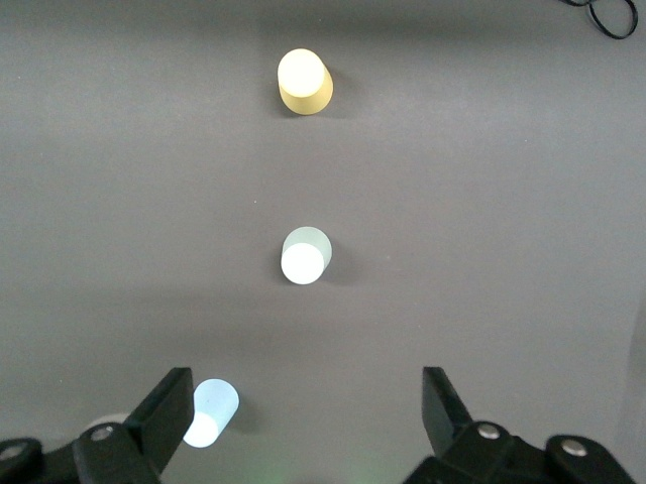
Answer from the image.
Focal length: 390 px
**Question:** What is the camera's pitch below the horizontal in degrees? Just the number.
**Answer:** 80

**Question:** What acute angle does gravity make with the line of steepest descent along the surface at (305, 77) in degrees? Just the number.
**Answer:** 78

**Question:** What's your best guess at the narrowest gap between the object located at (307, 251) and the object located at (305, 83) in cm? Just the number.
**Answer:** 15.8

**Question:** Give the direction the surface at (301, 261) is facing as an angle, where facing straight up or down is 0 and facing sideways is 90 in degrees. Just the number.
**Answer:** 3

